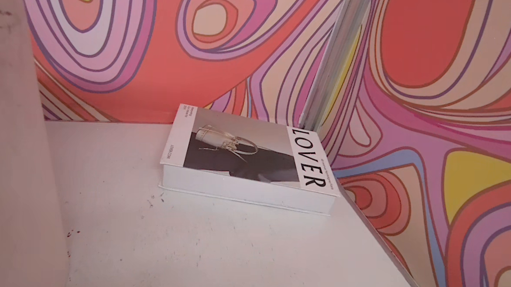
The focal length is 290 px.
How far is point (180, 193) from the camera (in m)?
0.42
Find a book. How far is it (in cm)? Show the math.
Pixel: (231, 157)
Endpoints: (165, 145), (332, 172)
Size in the image = sqrt((332 - 165)**2 + (172 - 145)**2) = 169 px
True size ~ 27.0 cm
Depth = focal length * true size / size in the image = 290 * 27.0 / 169 = 46.3 cm
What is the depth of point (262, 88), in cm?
62.0
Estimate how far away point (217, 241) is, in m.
0.38
